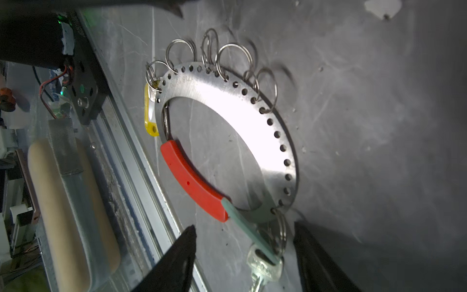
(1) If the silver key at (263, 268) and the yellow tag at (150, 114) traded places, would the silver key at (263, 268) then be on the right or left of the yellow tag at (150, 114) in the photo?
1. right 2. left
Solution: 2.
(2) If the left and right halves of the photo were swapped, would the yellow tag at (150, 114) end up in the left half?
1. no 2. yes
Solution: 1.
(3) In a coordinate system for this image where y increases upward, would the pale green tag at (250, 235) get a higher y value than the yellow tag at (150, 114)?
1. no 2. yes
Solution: 1.
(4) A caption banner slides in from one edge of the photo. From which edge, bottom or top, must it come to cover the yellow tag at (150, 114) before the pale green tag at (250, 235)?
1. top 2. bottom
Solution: 1.
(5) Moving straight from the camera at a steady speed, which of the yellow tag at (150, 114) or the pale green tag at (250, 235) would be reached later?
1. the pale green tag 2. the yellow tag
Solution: 2.
